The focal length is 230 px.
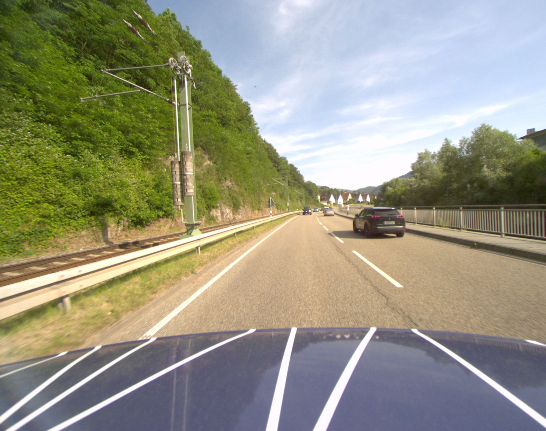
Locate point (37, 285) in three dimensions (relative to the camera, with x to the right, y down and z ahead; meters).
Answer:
(-5.79, 1.72, 6.43)

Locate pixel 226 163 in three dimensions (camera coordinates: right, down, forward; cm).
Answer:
(-686, -800, 3660)

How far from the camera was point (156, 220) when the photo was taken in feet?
61.6

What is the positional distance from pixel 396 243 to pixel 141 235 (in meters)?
15.8

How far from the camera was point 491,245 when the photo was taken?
24.4 ft

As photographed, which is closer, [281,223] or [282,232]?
[282,232]

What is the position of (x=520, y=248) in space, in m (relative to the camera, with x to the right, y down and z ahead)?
(7.67, 1.04, 6.58)

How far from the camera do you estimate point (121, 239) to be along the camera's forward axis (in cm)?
1501

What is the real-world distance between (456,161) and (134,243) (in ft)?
137

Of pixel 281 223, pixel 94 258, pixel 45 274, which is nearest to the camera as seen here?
pixel 45 274

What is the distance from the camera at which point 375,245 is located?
965 cm

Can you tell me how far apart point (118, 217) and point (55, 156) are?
447cm

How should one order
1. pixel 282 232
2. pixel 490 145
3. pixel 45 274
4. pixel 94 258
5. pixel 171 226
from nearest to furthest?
pixel 45 274 → pixel 94 258 → pixel 282 232 → pixel 171 226 → pixel 490 145

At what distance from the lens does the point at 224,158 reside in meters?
36.4

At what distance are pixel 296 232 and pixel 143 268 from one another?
12474 millimetres

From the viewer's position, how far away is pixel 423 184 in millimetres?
41015

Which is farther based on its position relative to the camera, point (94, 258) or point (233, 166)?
point (233, 166)

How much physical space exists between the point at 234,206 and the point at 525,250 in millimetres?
32705

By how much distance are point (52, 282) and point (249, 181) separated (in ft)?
126

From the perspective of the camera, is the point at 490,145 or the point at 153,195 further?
the point at 490,145

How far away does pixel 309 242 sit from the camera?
37.4ft

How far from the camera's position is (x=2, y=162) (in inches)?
462

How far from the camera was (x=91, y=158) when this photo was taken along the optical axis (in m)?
15.5
